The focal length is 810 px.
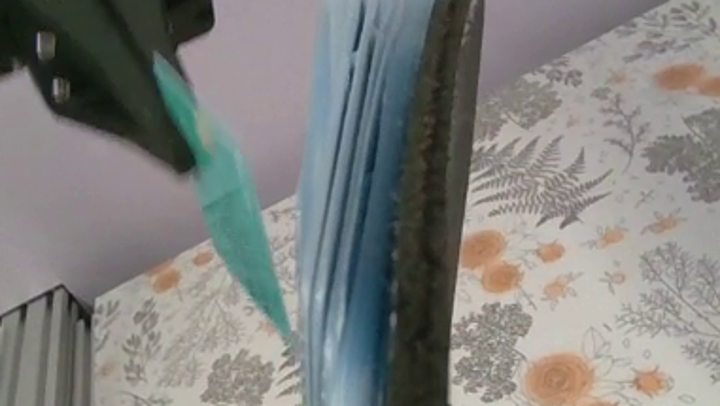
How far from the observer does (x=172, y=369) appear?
2.108 feet

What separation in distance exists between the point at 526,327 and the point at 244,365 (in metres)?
0.216

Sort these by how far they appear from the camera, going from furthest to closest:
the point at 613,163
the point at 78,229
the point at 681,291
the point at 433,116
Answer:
the point at 78,229 > the point at 613,163 > the point at 681,291 > the point at 433,116

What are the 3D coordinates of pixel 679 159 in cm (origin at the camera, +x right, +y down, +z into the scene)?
(23.6, -3.2, 60.3)

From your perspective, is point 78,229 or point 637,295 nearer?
point 637,295

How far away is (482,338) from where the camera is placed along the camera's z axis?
537 millimetres

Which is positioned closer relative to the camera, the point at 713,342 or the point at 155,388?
the point at 713,342

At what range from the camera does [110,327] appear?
0.725 m

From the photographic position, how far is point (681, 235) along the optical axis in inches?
21.37

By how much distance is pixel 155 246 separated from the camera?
821mm

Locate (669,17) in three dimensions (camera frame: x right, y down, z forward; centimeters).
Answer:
(28.9, -17.3, 76.5)

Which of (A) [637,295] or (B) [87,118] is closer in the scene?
(B) [87,118]

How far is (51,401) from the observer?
667mm

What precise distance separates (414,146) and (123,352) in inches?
25.94

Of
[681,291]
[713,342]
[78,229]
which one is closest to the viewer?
[713,342]

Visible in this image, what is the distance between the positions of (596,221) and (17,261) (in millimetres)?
547

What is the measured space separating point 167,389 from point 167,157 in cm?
42.9

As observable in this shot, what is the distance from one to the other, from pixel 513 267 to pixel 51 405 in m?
0.391

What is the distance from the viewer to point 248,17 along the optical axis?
2.408 feet

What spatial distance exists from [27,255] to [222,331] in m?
0.257

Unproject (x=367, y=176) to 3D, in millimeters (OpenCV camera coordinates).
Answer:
(1, -2, 78)

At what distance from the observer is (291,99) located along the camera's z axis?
2.559 feet

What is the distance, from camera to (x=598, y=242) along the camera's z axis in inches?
22.42
